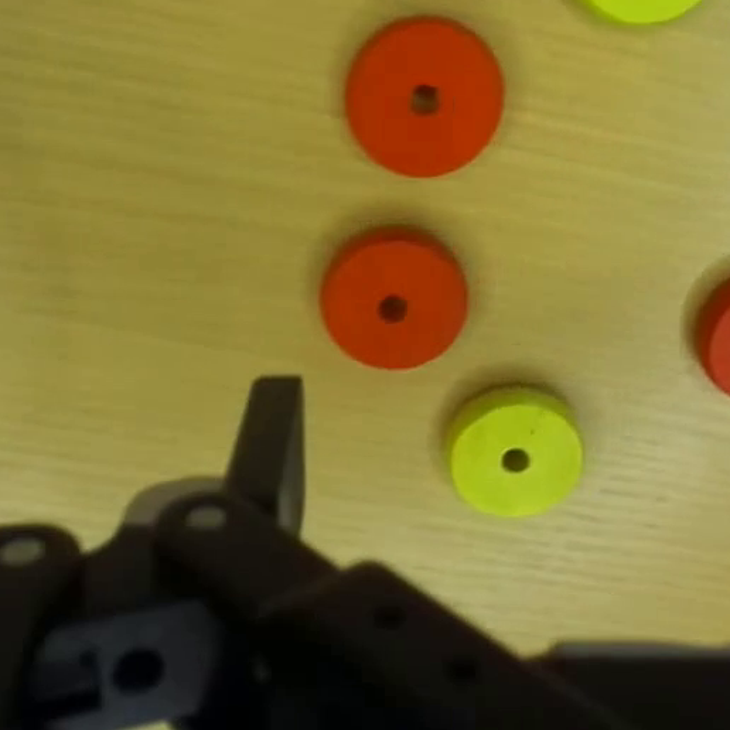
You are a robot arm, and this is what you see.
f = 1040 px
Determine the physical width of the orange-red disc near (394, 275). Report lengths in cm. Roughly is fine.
4 cm
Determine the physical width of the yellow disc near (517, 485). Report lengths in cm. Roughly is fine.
4 cm
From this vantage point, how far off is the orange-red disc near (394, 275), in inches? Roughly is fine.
10 in
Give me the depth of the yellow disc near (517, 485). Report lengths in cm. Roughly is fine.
28 cm
